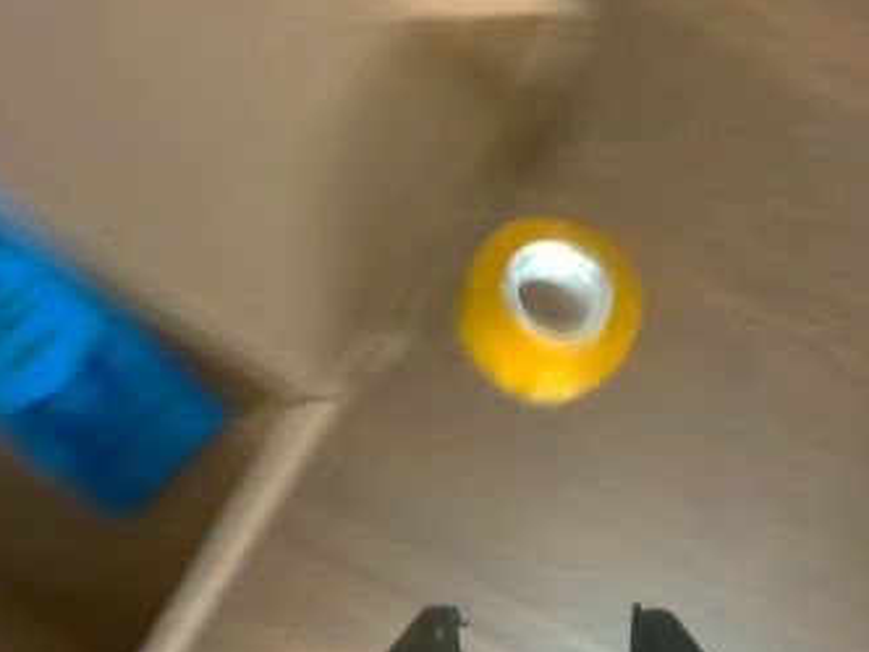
If the blue case near (53,365) were dragged vertically to the bottom of the photo, would the bottom-right quarter contain it?
A) no B) yes

A) no

Stitching this image onto the left end of a panorama, would the blue case near (53,365) sit nearer the stitch line than the far edge?
A) yes B) no

B) no

